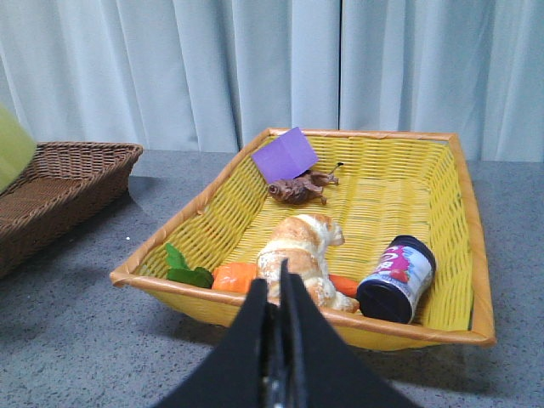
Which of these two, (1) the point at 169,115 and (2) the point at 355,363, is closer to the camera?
(2) the point at 355,363

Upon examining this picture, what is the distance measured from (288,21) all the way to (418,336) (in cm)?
58.3

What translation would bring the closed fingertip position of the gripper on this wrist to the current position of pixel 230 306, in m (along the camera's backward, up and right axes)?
(-0.201, -0.053, -0.032)

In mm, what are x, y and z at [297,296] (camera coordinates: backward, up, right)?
(-98, -24, 7)

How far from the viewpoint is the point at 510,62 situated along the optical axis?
2.115 ft

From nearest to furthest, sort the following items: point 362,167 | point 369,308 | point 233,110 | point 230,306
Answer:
point 230,306 < point 369,308 < point 362,167 < point 233,110

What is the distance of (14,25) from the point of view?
81.6 centimetres

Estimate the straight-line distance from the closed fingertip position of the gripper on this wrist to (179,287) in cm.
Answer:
22.6

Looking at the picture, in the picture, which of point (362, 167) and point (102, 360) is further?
point (362, 167)

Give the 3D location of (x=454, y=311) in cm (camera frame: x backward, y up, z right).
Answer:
(-31.6, -8.8, 13.8)

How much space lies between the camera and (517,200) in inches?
22.39

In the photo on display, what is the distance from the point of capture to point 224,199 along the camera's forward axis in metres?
0.519

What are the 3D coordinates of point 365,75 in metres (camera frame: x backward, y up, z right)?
(-0.702, 0.199, 0.161)

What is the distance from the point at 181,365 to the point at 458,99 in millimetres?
590

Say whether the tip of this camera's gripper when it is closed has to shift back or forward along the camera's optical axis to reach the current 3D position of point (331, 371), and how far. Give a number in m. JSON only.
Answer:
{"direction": "back", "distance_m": 0.047}

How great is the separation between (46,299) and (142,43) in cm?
50.9

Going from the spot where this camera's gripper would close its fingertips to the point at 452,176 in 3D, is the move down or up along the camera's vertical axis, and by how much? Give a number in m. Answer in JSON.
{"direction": "up", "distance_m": 0.053}

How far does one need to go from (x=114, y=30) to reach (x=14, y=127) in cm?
53.6

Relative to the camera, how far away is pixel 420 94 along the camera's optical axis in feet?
2.276

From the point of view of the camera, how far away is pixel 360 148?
61.0cm

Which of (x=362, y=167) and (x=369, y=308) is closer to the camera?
(x=369, y=308)

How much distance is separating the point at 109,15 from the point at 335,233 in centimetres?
62.9

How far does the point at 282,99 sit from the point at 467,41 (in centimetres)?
30.8

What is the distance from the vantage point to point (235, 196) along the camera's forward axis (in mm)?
534

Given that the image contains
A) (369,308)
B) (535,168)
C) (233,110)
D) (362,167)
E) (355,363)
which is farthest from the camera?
(233,110)

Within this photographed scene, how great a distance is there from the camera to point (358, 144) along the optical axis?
0.610m

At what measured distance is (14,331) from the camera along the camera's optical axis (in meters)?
0.391
